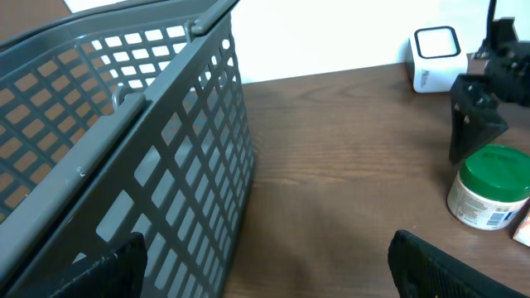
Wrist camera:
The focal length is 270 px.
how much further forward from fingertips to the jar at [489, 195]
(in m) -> Around 0.165 m.
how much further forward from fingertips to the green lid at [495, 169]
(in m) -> Around 0.178 m.
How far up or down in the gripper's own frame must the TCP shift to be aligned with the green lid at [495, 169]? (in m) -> Down 0.074 m.
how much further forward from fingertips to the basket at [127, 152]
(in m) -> Around 0.049 m.
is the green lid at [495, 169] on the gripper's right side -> Yep.
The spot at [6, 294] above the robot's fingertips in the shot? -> Nope.
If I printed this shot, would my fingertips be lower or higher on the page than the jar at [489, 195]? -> Lower.
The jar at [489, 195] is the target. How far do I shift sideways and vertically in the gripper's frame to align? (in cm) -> Right 23.8 cm and down 9.9 cm.
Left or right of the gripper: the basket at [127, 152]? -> Left.
